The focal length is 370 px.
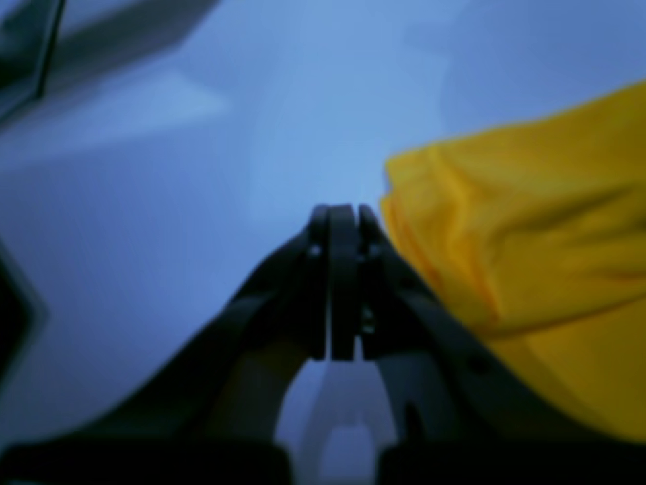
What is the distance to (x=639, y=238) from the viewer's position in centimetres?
13.5

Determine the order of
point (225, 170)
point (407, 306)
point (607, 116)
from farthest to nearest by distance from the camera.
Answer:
1. point (225, 170)
2. point (607, 116)
3. point (407, 306)

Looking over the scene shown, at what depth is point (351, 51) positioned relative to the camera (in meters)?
0.24

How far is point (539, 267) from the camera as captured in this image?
14.1cm

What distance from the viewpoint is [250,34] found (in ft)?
0.99

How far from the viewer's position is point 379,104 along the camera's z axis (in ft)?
0.72

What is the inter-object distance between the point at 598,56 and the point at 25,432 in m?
0.46

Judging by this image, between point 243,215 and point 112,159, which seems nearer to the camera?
point 243,215

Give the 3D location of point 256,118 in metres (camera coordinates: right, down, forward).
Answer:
(-0.049, -0.091, 0.273)

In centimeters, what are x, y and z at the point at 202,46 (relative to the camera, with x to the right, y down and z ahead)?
(-10.6, -17.3, 32.9)

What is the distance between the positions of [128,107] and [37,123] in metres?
0.17

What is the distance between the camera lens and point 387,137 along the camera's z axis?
21.2 centimetres

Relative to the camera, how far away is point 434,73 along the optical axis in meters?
0.21

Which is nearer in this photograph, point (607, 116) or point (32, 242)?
point (607, 116)

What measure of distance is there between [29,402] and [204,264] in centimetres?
20.2

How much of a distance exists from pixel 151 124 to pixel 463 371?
1.143 ft

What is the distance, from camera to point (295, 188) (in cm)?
23.8

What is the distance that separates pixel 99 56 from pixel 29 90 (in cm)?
11.7

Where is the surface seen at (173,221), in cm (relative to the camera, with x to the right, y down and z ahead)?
(-11.3, -1.5, 28.4)

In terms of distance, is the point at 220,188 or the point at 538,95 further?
the point at 220,188

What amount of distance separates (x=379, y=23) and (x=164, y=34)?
0.24 metres

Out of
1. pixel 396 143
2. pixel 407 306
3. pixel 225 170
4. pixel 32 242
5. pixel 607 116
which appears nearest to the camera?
pixel 407 306

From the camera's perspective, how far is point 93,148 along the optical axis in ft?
1.20
